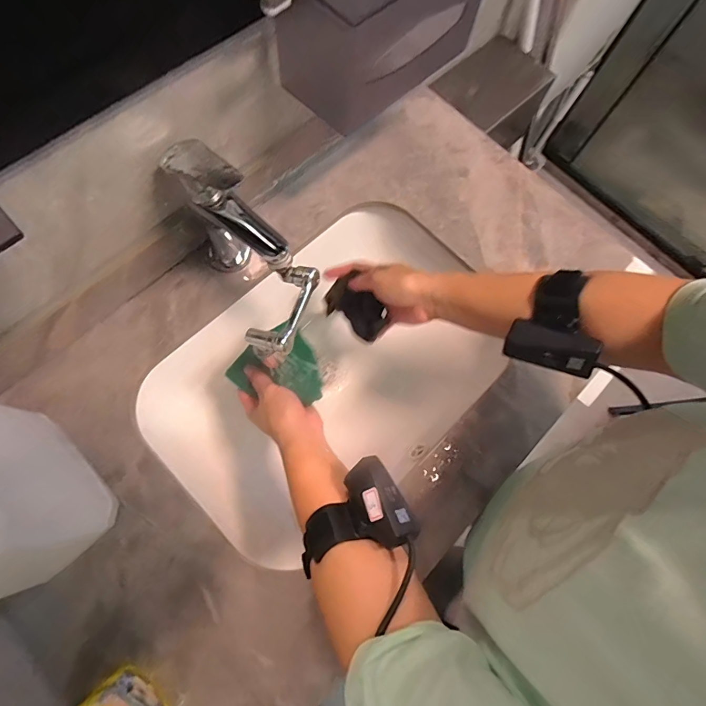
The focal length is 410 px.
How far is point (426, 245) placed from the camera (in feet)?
1.841

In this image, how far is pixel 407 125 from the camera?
60.1 cm

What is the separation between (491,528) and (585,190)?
1594 millimetres

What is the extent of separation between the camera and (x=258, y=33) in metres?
0.382

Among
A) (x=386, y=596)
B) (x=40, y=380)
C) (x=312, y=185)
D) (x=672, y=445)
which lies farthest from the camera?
(x=312, y=185)

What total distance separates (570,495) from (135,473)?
414 mm

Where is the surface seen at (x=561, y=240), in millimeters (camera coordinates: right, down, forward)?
(281, -151, 552)

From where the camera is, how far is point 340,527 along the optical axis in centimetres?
33.5

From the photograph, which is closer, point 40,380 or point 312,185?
point 40,380

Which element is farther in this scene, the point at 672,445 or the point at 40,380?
the point at 40,380

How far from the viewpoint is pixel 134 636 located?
15.49 inches

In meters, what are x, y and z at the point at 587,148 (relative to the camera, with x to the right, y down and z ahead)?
(0.969, -0.845, 1.693)

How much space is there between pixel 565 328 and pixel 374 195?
0.323 metres

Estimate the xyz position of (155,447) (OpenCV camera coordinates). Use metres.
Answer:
(-0.219, 0.106, 0.456)

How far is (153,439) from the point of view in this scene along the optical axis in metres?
0.462

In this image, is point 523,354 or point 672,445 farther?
point 523,354

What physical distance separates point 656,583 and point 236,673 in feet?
1.242

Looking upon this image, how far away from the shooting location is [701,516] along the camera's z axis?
19.5cm

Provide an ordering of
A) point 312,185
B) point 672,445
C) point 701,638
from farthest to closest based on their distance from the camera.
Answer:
1. point 312,185
2. point 672,445
3. point 701,638

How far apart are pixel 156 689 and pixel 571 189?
6.006 ft

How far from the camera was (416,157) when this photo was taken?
22.97 inches

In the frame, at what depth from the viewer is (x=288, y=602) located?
1.374 feet

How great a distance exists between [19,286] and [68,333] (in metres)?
0.087
